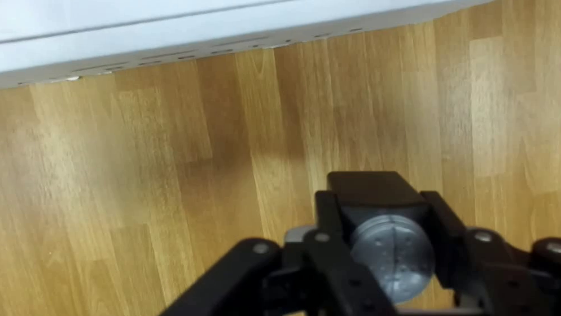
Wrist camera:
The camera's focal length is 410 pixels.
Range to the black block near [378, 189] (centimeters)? 16.9 cm.
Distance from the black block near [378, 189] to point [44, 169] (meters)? 0.227 m.
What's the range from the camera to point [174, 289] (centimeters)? 30.9 cm.
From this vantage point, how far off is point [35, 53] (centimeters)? 17.4 cm.
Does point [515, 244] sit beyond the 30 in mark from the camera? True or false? False.
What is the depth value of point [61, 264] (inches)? 11.7 in.
